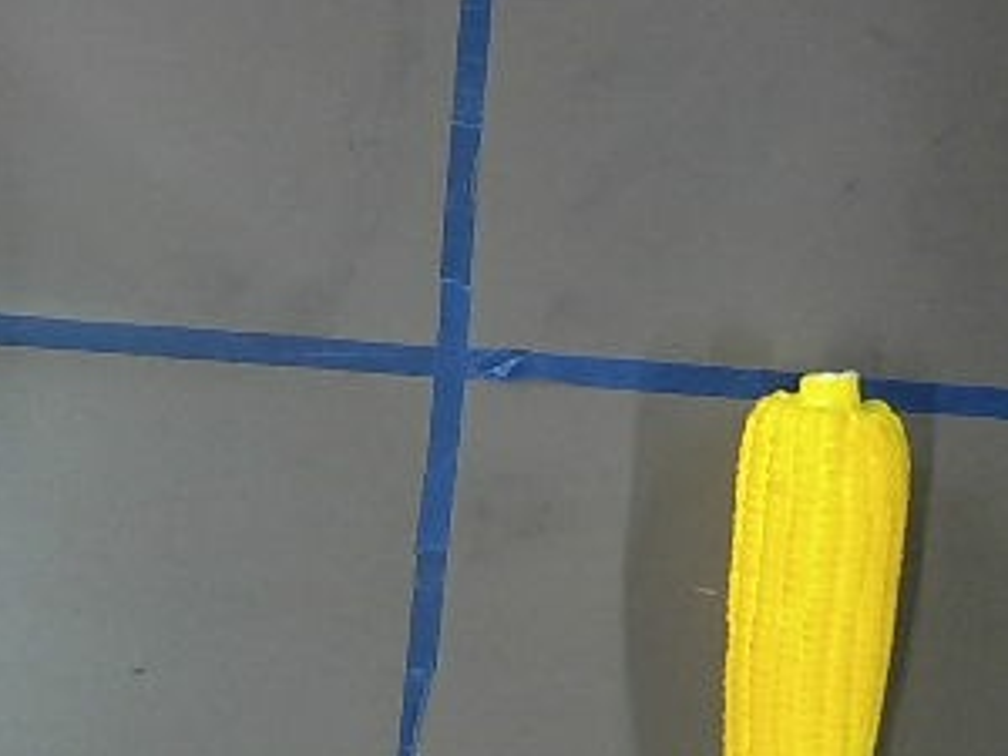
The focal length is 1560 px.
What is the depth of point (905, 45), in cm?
49.1
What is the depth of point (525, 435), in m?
0.501
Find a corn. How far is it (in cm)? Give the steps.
Pixel: (821, 465)
Edges: (728, 663), (885, 676)
Apparent span = sqrt((885 - 728)**2 + (676 - 663)**2) = 158 px
True span ~ 4.6 cm
Depth = focal length * true span / apparent span = 1560 * 4.6 / 158 = 45.4 cm
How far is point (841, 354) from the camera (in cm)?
49.8
